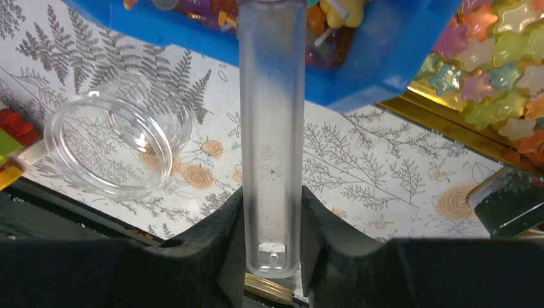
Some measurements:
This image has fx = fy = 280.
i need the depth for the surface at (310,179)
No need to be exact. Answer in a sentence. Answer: It's about 263 mm away.
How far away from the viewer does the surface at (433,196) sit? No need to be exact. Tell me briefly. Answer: Close to 259 mm.
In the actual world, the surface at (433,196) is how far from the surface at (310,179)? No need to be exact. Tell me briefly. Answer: About 117 mm apart.
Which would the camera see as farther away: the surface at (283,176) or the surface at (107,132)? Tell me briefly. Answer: Probably the surface at (107,132).
